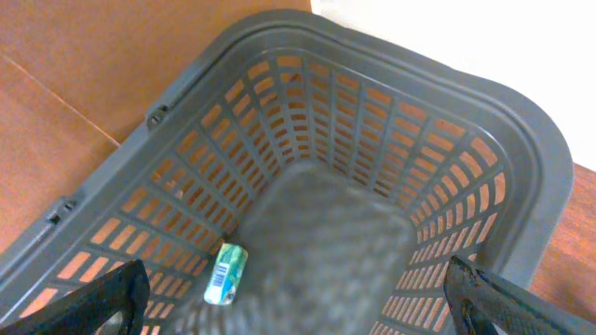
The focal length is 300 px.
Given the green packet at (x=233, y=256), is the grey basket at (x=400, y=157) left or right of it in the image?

right

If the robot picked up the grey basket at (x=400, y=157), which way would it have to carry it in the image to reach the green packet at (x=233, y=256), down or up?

down

